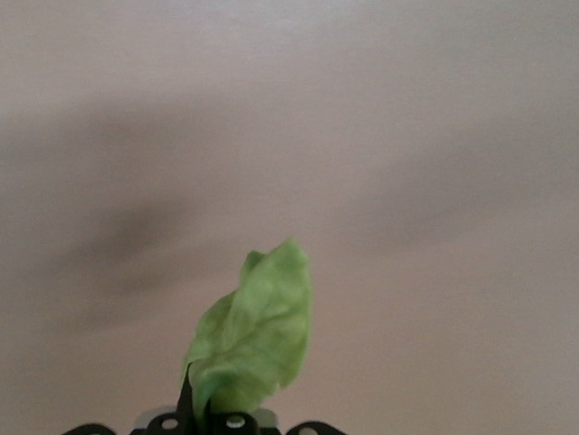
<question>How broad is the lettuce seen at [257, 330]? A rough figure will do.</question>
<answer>0.04m.</answer>
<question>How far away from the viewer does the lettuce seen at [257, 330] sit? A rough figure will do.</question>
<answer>0.14m.</answer>
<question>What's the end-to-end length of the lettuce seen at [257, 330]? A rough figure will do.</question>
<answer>0.06m.</answer>
